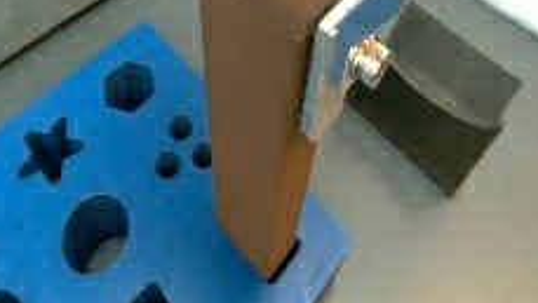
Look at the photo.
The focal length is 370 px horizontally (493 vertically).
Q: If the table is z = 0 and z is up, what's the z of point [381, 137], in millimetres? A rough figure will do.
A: 0 mm
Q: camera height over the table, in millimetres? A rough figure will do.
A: 271 mm
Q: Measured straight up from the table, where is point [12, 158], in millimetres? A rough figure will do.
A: 49 mm
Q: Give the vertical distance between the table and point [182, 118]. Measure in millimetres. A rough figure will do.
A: 46 mm
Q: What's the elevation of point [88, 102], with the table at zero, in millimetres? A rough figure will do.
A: 49 mm
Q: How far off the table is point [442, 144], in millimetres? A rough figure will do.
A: 34 mm
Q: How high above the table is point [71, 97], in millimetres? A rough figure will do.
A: 49 mm
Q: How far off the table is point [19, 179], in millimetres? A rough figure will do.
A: 49 mm
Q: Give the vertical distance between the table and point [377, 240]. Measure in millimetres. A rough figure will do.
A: 0 mm
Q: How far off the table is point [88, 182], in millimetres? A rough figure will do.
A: 49 mm
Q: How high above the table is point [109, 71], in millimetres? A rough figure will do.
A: 49 mm
